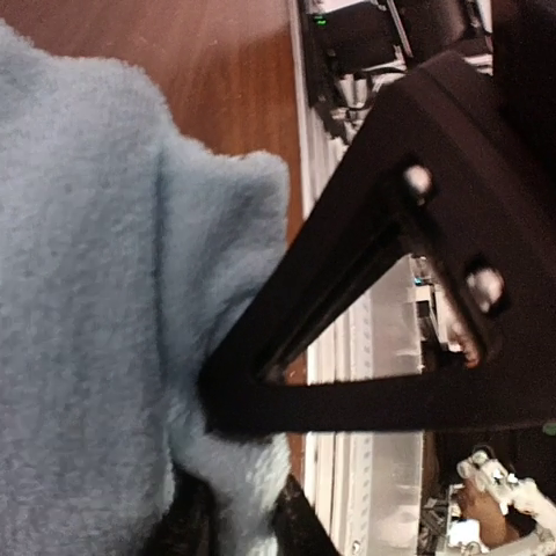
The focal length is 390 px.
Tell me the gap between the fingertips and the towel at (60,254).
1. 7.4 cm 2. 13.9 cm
1
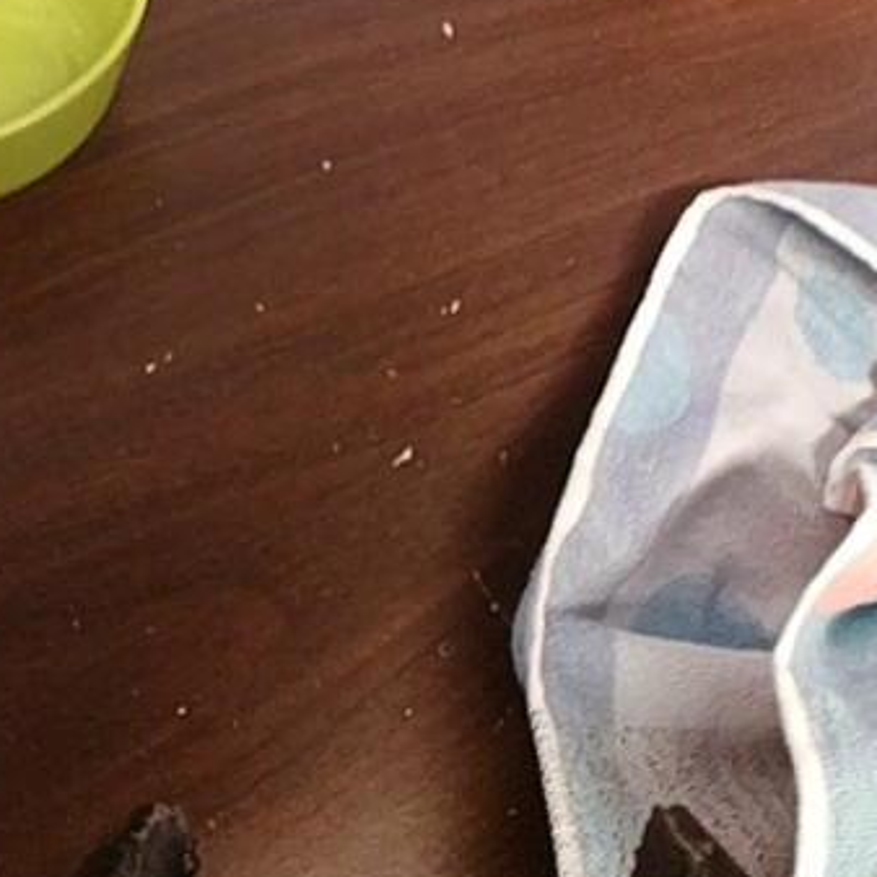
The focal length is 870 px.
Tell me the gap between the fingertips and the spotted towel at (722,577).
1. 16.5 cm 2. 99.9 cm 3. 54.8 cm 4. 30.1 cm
1
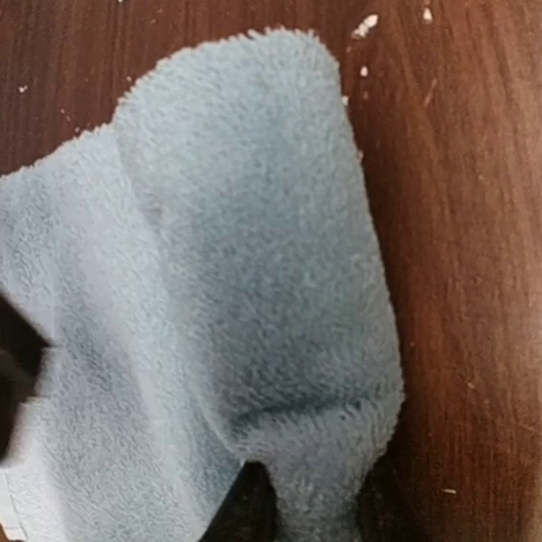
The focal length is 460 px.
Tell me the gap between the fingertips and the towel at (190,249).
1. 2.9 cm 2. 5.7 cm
2
